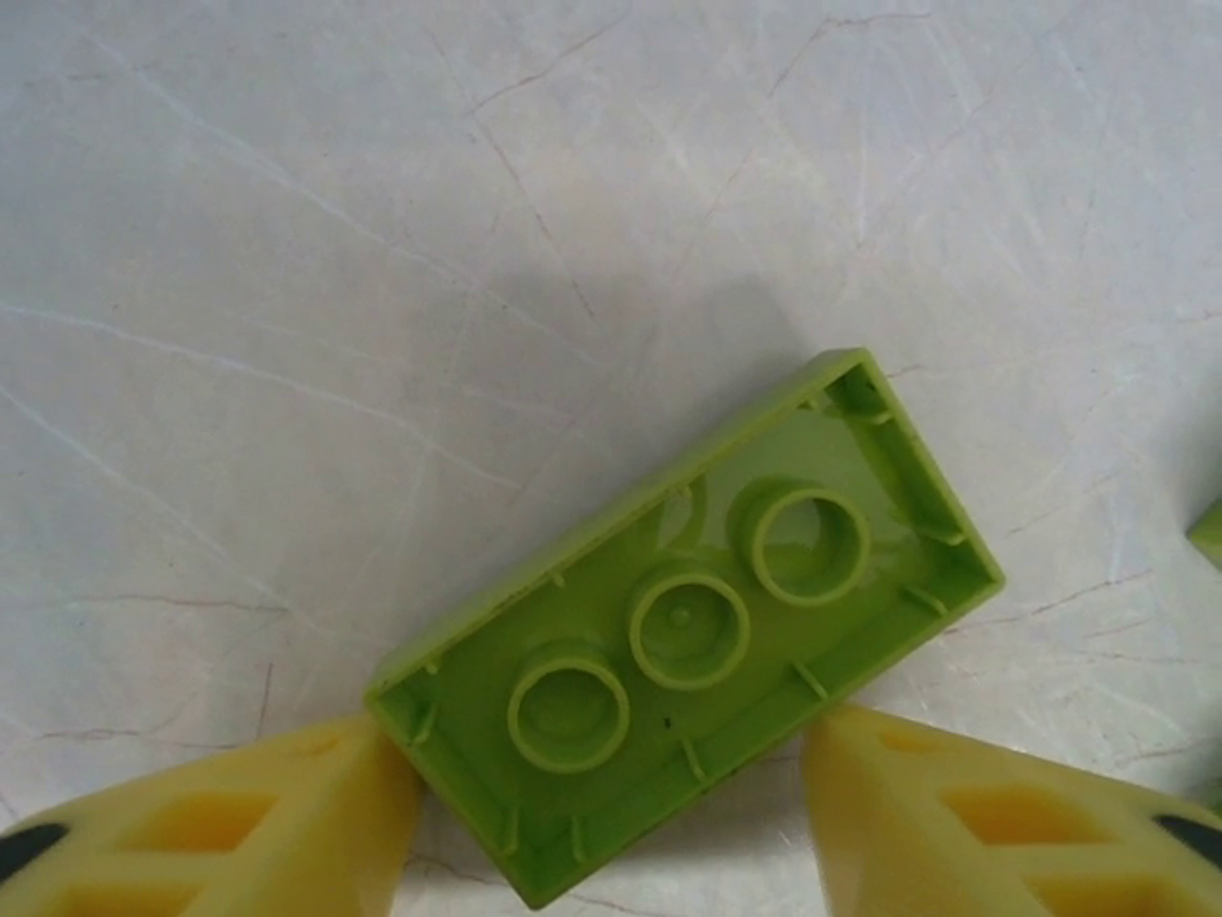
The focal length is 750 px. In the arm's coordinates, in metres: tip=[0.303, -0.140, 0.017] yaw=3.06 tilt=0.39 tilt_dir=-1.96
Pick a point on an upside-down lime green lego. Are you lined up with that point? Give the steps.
Upside-down lime green lego: pixel (697, 621)
Spot straight below the gripper: (606, 744)
Offset right in the image ≈ 0.010 m
Offset up in the image ≈ 0.018 m
Image right, in the arm's axes = (cos(yaw), sin(yaw)) = (cos(3.06), sin(3.06)) = (-0.997, 0.082)
Image up, in the arm's axes = (-sin(yaw), cos(yaw)) = (-0.082, -0.997)
Move = offset right · image right + offset up · image up = 0.010 · (-0.997, 0.082) + 0.018 · (-0.082, -0.997) = (-0.011, -0.017) m
Goal = tip + move = (0.303, -0.140) + (-0.011, -0.017) = (0.292, -0.157) m
Length of the move = √((-0.011)² + (-0.017)²) = 0.02025 m
Lined up (within 0.02 m)? 0.02025 ≥ 0.02, so no
